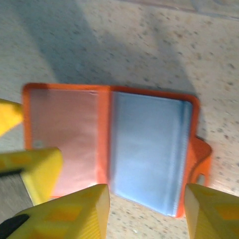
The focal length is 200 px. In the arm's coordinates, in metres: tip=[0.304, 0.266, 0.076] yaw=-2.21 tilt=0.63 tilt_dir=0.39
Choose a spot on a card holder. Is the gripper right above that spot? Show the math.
Card holder: at (143, 145)
Where the gripper would land: (189, 157)
Gap right in the image ≈ -0.039 m
Gap up in the image ≈ 0.005 m
Image right, in the arm's axes = (cos(yaw), sin(yaw)) = (cos(-2.21), sin(-2.21)) = (-0.597, -0.803)
Image up, in the arm's axes = (-sin(yaw), cos(yaw)) = (0.803, -0.597)
Move = gap right × image right + gap up × image up = -0.039 × (-0.597, -0.803) + 0.005 × (0.803, -0.597) = (0.027, 0.028) m
New position = tip + move = (0.304, 0.266) + (0.027, 0.028) = (0.331, 0.294) m
Length of the move = √(0.027² + 0.028²) = 0.039 m
Lined up (within 0.02 m)? 0.039 ≥ 0.02, so no
